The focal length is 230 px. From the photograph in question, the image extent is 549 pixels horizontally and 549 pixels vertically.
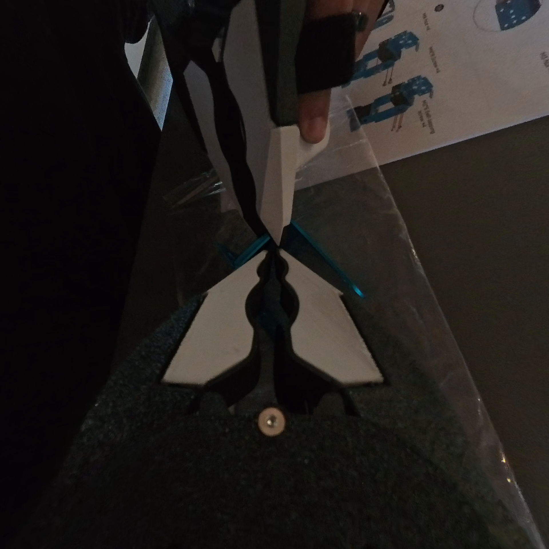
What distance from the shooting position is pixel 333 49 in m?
0.095

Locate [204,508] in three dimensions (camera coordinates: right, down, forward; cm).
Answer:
(-1.2, 4.1, 4.0)

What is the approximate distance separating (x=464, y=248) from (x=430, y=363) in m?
0.067

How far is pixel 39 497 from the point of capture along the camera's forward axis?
0.166m

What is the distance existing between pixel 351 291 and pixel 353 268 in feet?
0.048

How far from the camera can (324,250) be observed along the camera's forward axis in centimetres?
15.8

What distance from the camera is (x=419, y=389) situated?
62mm

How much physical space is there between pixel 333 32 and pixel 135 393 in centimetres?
14.6

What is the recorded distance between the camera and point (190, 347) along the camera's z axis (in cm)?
7.3

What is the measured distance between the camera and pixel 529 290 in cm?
11.6

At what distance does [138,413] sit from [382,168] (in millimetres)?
178

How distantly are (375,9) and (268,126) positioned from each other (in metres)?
0.086

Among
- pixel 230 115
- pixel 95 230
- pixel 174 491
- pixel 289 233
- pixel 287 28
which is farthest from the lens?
pixel 95 230

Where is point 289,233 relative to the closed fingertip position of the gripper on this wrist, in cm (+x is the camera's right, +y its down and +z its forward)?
(1.2, -1.4, 1.0)

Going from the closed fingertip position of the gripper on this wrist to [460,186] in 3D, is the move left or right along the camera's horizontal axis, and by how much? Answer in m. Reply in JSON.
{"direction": "right", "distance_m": 0.110}

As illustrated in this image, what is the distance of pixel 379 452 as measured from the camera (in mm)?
47

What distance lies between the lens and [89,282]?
19.3cm

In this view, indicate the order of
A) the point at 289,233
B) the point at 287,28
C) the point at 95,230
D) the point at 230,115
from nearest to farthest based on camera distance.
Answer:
the point at 287,28, the point at 230,115, the point at 289,233, the point at 95,230

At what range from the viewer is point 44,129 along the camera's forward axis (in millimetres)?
159

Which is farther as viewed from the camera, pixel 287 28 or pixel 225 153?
pixel 225 153

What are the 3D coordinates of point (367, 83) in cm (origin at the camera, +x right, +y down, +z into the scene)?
(6.8, -13.9, 16.8)

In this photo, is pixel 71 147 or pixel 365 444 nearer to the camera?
pixel 365 444

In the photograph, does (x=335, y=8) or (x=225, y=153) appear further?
(x=225, y=153)

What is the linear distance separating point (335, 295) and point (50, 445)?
0.779 feet

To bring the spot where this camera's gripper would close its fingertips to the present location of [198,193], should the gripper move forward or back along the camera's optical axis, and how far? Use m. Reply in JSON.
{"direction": "forward", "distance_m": 0.056}

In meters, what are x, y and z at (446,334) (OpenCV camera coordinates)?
(0.093, 0.033, 0.125)

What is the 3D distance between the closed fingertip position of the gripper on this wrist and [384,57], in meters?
0.163
